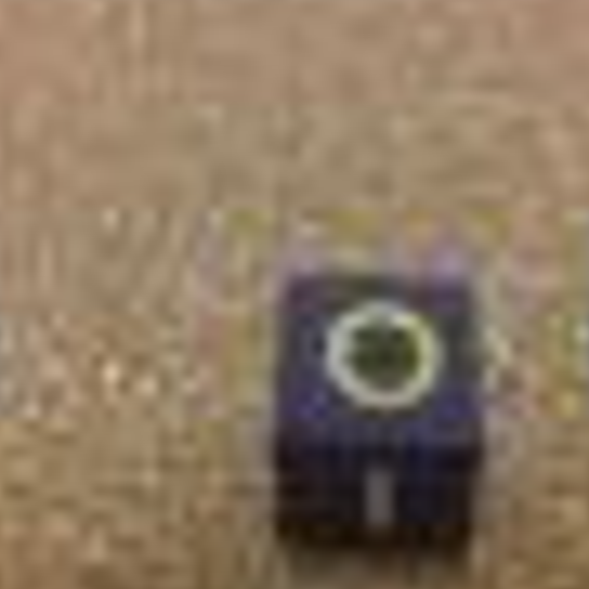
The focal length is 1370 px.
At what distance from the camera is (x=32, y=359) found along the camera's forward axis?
0.889 ft

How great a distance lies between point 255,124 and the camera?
0.314 metres

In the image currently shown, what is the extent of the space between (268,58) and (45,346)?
0.096 m

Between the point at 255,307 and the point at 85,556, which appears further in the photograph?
the point at 255,307

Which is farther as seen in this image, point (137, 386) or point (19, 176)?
point (19, 176)

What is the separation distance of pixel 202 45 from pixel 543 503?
14.4 cm

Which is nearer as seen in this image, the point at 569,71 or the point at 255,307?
the point at 255,307

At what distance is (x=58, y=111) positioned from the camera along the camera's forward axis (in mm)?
317

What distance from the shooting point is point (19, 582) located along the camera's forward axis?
240 mm

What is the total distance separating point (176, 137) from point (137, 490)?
93 mm

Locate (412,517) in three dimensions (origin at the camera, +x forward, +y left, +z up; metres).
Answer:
(0.234, -0.020, -0.038)

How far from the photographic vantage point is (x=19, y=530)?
24.7cm

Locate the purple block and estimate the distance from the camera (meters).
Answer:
[386,399], 0.223 meters

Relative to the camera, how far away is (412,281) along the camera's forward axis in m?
0.239

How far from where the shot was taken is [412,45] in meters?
0.331

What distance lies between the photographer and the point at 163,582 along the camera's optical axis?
24.0 cm

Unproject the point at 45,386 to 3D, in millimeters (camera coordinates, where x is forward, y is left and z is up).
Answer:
(267, 48, -18)

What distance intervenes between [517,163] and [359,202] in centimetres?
3.7
